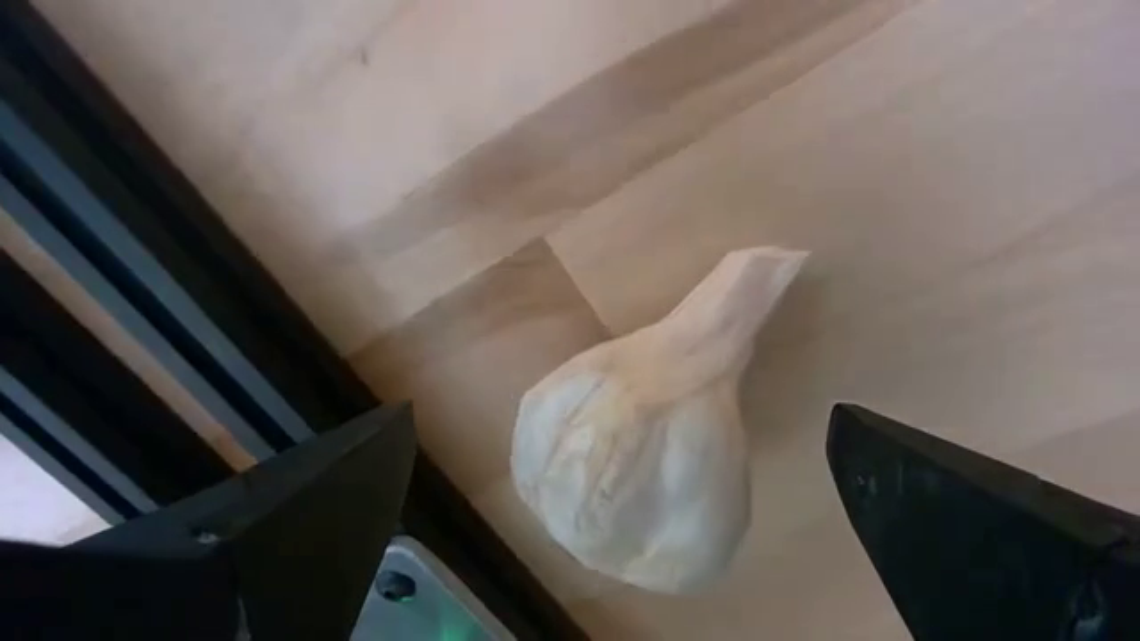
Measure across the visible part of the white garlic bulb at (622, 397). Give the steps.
True span ≈ 3.8 cm
Edge pixels: (542, 380), (746, 425)
Apparent span = sqrt((746 - 542)^2 + (425 - 380)^2) = 209 px
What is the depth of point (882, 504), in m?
0.090
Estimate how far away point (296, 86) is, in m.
0.115
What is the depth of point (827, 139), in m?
0.106
